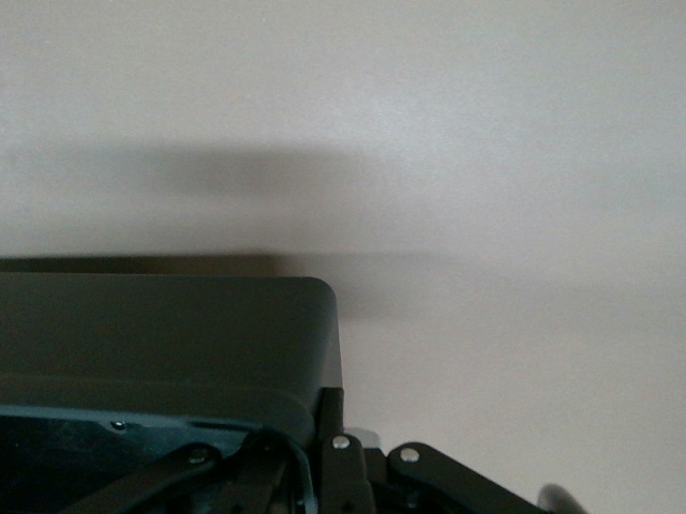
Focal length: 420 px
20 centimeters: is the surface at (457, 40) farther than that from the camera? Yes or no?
yes

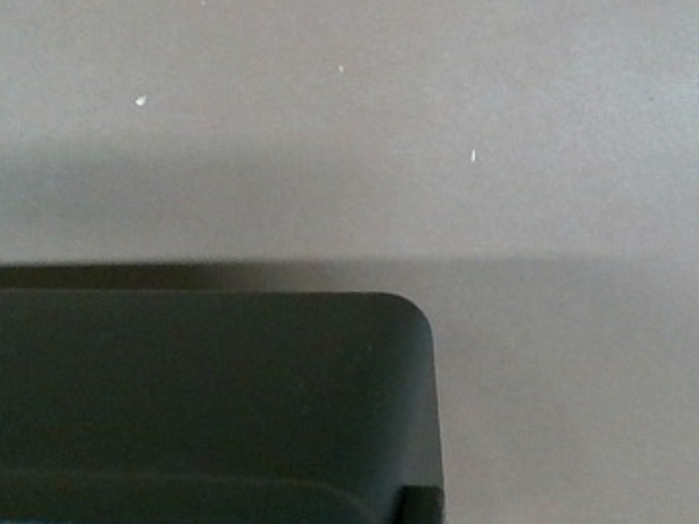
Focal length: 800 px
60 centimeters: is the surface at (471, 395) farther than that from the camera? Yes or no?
no

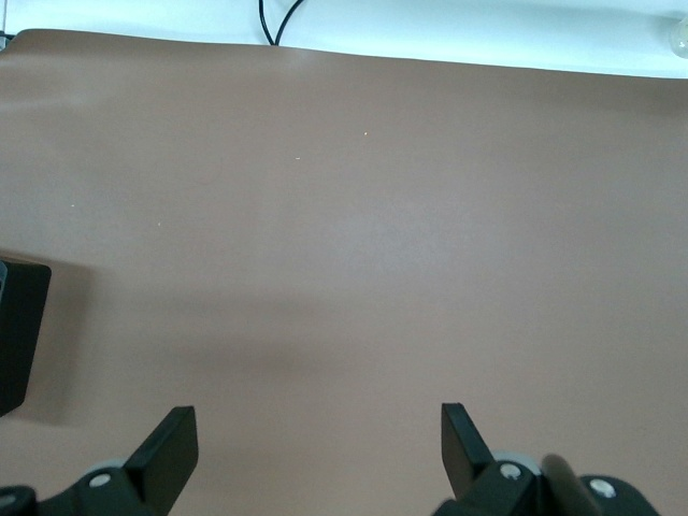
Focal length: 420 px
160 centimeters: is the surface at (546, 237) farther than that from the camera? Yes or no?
no

